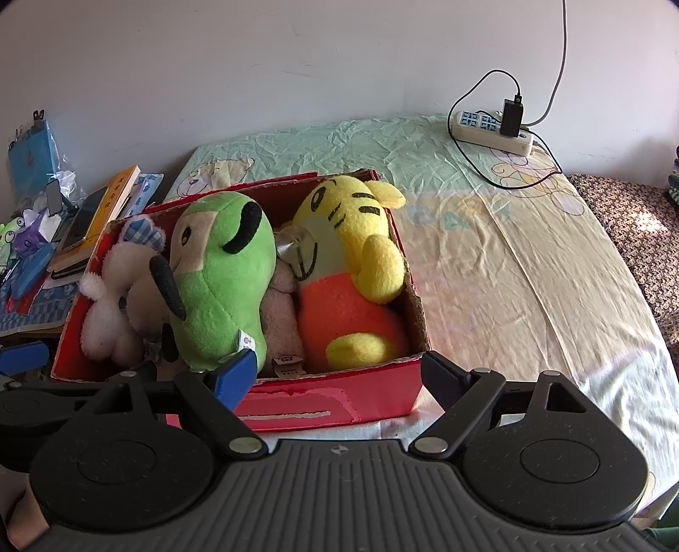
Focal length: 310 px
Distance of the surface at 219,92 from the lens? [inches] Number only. 22.2
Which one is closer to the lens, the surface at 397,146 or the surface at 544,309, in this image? surface at 544,309
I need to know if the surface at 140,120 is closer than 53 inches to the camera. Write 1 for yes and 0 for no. 1
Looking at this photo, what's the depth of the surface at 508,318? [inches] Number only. 12.3
